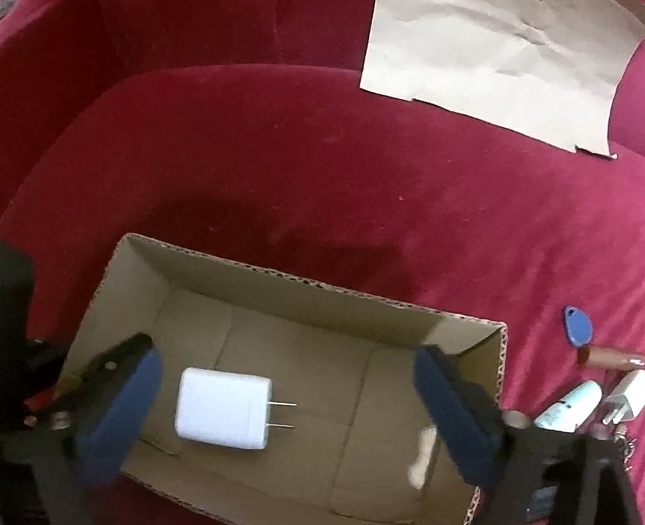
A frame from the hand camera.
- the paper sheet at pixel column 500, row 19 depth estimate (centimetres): 24.8
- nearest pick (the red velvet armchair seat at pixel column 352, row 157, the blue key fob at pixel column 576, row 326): blue key fob
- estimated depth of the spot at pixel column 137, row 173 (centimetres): 28.4
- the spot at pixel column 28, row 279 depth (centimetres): 7.3
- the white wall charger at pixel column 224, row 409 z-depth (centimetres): 16.7
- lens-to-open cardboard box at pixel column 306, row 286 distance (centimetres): 15.9
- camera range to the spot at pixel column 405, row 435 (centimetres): 18.2
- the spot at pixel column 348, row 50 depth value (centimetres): 33.8
